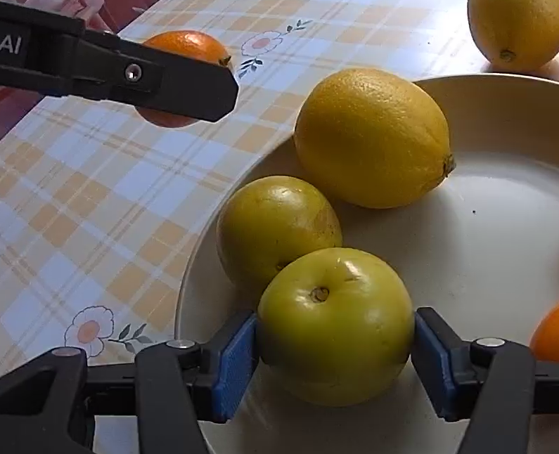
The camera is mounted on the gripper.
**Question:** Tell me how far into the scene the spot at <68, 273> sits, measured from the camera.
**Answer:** 271mm

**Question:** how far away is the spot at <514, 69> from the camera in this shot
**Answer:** 250mm

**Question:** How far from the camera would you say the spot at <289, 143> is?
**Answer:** 227mm

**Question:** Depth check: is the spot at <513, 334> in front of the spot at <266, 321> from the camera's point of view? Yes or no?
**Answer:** no

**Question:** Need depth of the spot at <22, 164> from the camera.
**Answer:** 373mm

